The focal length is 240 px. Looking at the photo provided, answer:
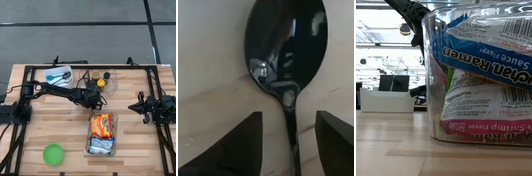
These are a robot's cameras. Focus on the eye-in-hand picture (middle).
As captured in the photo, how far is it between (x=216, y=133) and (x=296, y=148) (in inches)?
1.58

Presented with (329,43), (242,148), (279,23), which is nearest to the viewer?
(242,148)

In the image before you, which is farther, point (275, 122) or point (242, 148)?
point (275, 122)

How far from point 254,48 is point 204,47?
22 millimetres

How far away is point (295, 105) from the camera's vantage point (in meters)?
0.114

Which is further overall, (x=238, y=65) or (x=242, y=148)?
(x=238, y=65)

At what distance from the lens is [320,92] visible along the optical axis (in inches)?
4.76

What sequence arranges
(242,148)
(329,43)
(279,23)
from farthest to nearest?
(329,43), (279,23), (242,148)

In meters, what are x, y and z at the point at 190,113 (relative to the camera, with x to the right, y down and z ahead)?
(-0.033, 0.011, 0.105)

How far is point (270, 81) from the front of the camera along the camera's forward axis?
105mm

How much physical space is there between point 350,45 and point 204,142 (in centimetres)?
8.7

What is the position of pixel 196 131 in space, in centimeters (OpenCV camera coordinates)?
(-3.1, 1.9, 10.6)

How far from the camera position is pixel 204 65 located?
10.4cm

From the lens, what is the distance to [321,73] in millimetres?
120

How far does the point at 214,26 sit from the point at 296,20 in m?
0.036

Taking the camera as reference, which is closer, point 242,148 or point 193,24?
point 242,148

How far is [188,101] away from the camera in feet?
0.342

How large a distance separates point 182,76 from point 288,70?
0.152 ft

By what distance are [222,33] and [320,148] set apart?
0.215 feet

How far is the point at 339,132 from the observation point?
82 millimetres

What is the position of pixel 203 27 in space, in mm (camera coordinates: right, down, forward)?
(-27, -26, 102)

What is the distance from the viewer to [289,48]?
101mm

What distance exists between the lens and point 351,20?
121 mm
